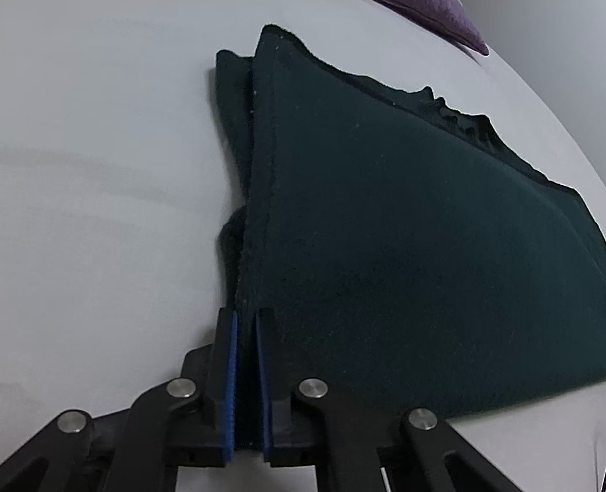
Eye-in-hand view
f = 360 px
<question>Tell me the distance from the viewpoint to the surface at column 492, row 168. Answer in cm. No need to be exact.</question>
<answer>Close to 28 cm.</answer>
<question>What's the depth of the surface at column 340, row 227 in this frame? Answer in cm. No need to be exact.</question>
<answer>17 cm from the camera.</answer>
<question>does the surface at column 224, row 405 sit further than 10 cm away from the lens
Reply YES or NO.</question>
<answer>NO</answer>
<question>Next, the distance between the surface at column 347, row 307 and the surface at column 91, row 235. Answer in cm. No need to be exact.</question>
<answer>Estimated: 11 cm.</answer>
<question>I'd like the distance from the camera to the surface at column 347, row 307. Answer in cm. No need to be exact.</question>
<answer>15 cm, roughly.</answer>
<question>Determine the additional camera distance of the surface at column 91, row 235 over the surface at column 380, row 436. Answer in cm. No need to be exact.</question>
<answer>Approximately 6 cm.</answer>
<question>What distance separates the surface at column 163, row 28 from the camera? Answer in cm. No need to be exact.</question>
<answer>The depth is 24 cm.</answer>
